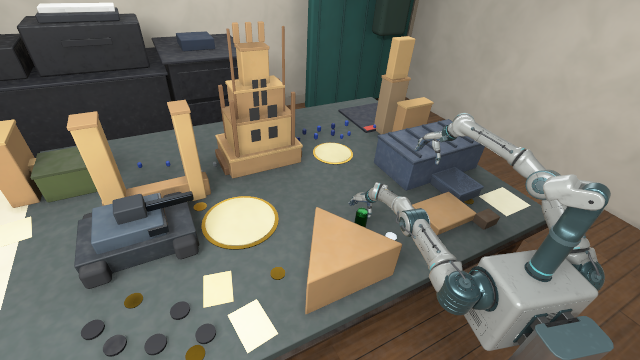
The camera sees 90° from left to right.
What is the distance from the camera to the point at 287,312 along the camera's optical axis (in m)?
1.311

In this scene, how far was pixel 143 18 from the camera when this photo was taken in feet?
11.071

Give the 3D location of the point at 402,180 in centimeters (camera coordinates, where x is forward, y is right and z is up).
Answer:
(200.6, 51.7, -0.3)

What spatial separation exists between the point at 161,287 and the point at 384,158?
1.464 metres

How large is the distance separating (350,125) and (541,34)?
2.366m

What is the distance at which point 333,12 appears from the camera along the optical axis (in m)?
3.986

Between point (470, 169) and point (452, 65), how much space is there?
2.670m

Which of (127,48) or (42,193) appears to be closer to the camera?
(42,193)

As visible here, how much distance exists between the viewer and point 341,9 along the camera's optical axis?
4.013 metres

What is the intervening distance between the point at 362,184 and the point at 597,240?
2.376 m

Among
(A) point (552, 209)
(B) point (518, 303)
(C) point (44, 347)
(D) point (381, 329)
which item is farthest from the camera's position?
(D) point (381, 329)

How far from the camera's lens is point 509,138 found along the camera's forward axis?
3875 millimetres

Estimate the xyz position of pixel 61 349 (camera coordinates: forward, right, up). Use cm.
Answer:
(114.7, -92.7, -60.8)

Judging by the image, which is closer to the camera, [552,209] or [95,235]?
[552,209]

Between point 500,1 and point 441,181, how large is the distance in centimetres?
286.6

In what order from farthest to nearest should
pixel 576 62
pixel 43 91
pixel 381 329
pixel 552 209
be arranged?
pixel 576 62, pixel 43 91, pixel 381 329, pixel 552 209

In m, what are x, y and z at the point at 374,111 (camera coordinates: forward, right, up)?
(2.887, 0.492, 0.618)

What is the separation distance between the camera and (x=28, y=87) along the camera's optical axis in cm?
240.5

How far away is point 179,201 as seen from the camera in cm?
151.7

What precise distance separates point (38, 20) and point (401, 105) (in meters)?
2.756

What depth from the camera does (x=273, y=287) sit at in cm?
140.1

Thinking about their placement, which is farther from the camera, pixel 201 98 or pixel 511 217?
pixel 201 98

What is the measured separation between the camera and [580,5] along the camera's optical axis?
296.3 cm
